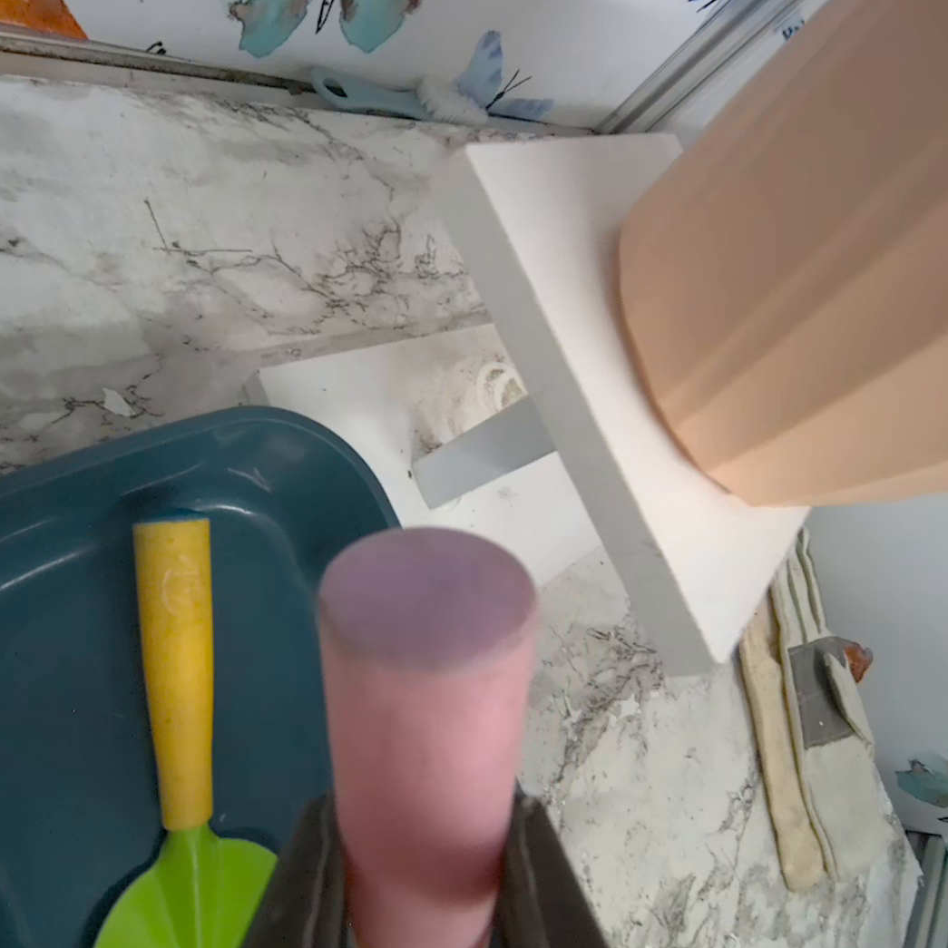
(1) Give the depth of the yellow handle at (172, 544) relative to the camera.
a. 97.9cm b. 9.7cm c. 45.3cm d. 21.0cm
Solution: d
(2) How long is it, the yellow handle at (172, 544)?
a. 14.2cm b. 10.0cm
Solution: b
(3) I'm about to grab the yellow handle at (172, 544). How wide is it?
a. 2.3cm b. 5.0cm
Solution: a
